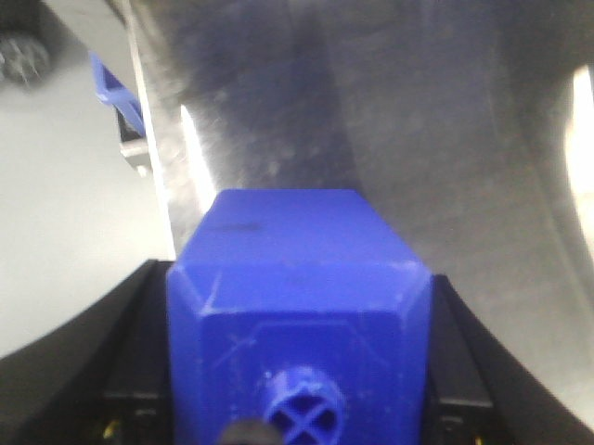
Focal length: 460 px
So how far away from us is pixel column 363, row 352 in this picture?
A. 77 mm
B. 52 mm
A
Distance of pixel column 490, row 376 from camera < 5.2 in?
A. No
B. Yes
B
